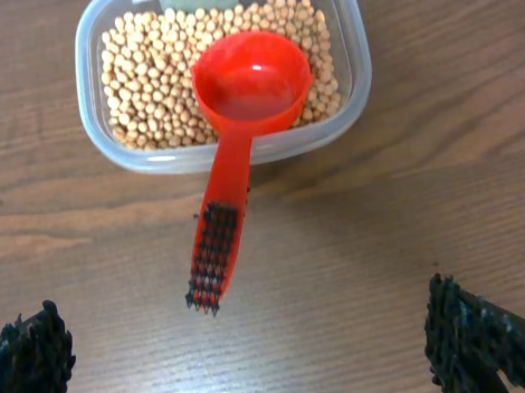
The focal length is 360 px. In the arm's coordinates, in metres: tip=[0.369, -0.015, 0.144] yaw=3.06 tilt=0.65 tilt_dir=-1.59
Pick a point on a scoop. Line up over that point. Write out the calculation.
Scoop: at (251, 74)
Going straight down, the gripper lands at: (247, 301)
Error right in the picture ≈ 0.005 m
Error up in the picture ≈ 0.135 m
Picture right, in the arm's axes = (cos(yaw), sin(yaw)) = (cos(3.06), sin(3.06)) = (-0.997, 0.082)
Picture up, in the arm's axes = (-sin(yaw), cos(yaw)) = (-0.082, -0.997)
Move = error right × picture right + error up × picture up = 0.005 × (-0.997, 0.082) + 0.135 × (-0.082, -0.997) = (-0.016, -0.134) m
New position = tip + move = (0.369, -0.015) + (-0.016, -0.134) = (0.353, -0.149) m
Distance to move = √((-0.016)² + (-0.134)²) = 0.135 m
Lined up before the move (within 0.02 m)? 0.135 ≥ 0.02, so no
